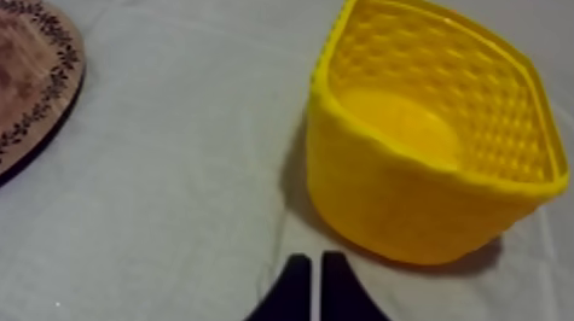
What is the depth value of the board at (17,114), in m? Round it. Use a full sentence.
Relative to the camera, the board at (17,114) sits at a depth of 0.34 m.
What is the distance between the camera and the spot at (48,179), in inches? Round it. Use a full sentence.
The spot at (48,179) has a depth from the camera of 13 in.
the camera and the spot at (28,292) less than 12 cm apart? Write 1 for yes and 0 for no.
0
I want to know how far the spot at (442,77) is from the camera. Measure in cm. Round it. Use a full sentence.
From the viewpoint of this photo, the spot at (442,77) is 41 cm away.
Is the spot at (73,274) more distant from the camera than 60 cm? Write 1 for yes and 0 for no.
0
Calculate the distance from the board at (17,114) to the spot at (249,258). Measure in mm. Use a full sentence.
A string stretched from the board at (17,114) to the spot at (249,258) would measure 222 mm.
